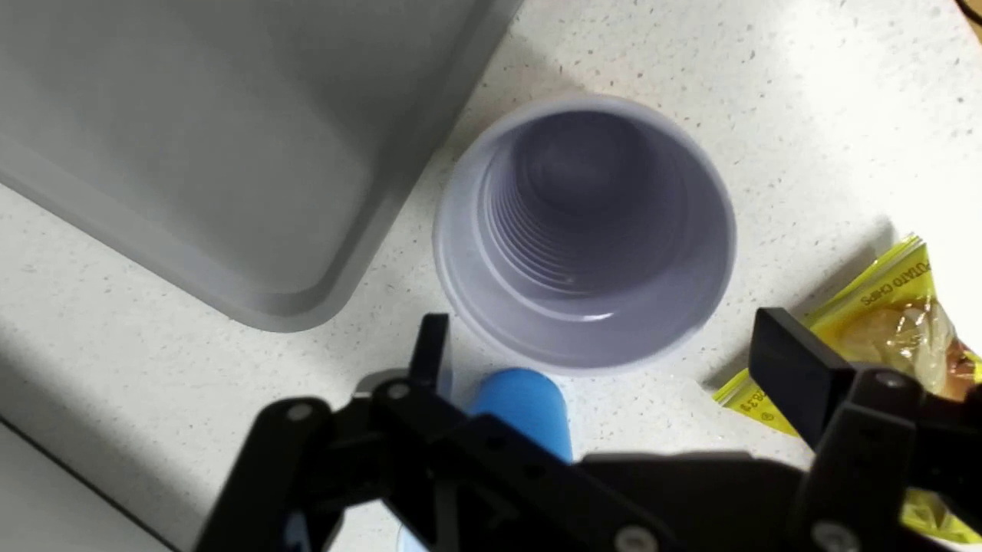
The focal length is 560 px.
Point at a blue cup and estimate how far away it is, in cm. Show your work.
Position in the image: (529, 407)
Edges: (481, 382), (568, 425)
Size in pixels = √((568 - 481)² + (425 - 382)²) = 97 px
True size ≈ 5.7 cm
Distance from the camera = focal length · true size / size in pixels = 560 · 5.7 / 97 = 32.9 cm
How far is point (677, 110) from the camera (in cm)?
27.2
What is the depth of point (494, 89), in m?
0.281
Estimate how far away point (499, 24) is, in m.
0.267
